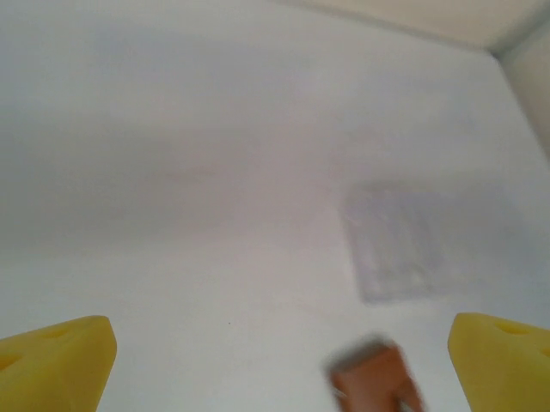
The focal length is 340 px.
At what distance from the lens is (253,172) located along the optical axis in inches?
14.33

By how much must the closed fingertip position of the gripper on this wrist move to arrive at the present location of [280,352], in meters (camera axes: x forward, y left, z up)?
(0.210, -0.003, -0.098)

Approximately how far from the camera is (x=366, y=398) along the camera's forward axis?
297 mm

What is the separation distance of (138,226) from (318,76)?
1.032 feet

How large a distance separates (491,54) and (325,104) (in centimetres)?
50.5

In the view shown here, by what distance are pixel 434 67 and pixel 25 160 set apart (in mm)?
619

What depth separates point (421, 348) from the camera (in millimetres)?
362

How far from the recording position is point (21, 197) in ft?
0.885

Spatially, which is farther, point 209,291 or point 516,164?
point 516,164

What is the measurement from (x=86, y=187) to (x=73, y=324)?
0.786 ft

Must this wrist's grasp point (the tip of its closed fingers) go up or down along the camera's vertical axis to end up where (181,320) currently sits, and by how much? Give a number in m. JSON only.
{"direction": "down", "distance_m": 0.062}

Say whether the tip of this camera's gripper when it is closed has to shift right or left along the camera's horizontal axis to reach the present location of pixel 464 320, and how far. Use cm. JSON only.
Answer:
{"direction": "right", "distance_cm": 4.7}

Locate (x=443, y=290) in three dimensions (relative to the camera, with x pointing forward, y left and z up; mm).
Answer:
(405, -203, -103)

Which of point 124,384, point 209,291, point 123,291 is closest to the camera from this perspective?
point 124,384

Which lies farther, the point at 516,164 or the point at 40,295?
the point at 516,164

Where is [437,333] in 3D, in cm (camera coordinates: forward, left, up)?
(37.7, -18.3, -14.4)

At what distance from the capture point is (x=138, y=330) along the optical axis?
0.267 metres

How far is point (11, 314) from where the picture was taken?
0.240 metres

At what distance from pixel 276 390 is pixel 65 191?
0.248m

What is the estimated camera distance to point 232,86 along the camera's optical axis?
15.70 inches

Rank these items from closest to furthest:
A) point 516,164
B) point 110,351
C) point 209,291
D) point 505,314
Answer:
1. point 110,351
2. point 209,291
3. point 505,314
4. point 516,164

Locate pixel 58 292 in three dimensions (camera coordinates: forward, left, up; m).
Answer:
(0.256, 0.166, -0.066)

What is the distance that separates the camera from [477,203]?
492mm

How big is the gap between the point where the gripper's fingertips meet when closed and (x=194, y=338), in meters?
0.214

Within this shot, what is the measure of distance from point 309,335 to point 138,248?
176 millimetres

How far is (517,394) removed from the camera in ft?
0.223
